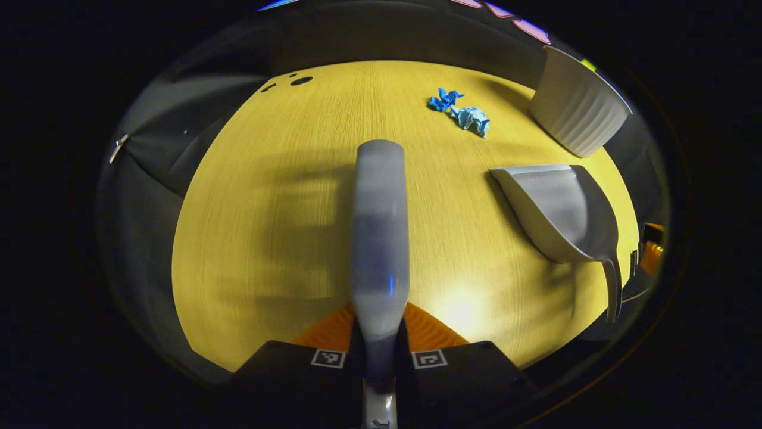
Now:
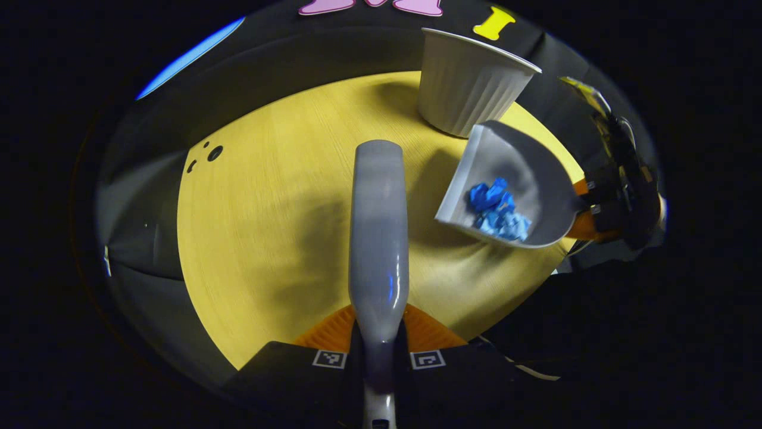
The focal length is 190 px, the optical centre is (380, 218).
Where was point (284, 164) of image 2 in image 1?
[387, 108]
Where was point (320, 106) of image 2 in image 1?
[430, 78]
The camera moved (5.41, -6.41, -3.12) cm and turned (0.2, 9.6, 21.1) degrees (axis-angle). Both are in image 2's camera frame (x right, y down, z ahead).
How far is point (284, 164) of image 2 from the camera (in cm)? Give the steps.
Same point in image 1: (387, 108)
Lens distortion: too large to triangulate
Estimated depth ≈ 24.7 cm
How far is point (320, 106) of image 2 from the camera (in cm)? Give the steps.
Same point in image 1: (430, 78)
Lens distortion: too large to triangulate
Estimated depth ≈ 30.0 cm
